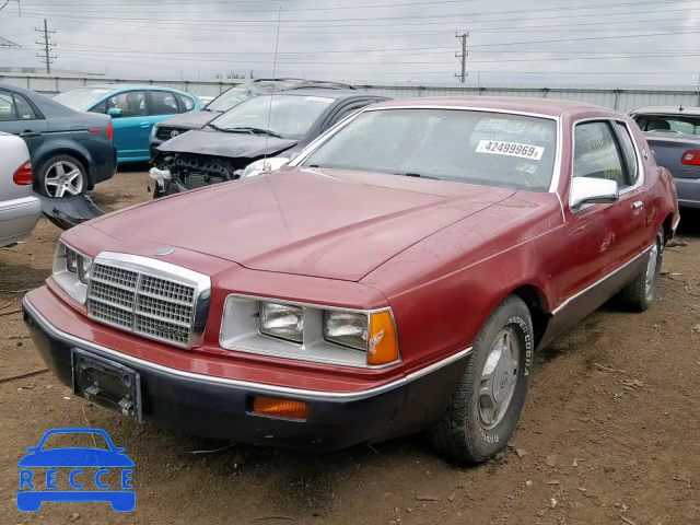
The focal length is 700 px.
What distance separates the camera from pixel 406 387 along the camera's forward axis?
2.47m

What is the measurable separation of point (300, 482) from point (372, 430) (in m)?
0.63

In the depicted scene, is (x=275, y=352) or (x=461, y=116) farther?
(x=461, y=116)

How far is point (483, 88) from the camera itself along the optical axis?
72.7ft

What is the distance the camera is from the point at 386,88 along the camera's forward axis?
23.4 meters

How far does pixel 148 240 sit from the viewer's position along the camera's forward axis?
2.85m

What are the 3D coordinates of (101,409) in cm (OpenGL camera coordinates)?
(-125, -74, -353)

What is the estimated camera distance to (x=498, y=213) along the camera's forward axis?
324 centimetres

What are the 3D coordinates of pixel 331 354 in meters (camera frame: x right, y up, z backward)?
(-0.06, -0.32, -2.45)

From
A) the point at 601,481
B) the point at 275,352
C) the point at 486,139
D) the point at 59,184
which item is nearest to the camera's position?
the point at 275,352

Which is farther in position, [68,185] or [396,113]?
[68,185]

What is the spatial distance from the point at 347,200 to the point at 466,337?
0.99m

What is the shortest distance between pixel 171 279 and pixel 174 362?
11.9 inches

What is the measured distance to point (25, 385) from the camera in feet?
12.4

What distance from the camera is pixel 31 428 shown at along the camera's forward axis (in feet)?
10.9

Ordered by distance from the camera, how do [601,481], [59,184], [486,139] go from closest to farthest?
[601,481] < [486,139] < [59,184]

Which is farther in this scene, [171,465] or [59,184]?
[59,184]

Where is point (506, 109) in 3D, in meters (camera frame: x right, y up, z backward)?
(0.91, 0.89, -4.09)

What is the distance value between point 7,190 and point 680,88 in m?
19.1

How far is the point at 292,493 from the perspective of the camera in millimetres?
2844

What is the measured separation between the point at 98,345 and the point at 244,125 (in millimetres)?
5597

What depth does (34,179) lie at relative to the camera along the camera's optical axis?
7.84 m

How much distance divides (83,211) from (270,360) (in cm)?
491
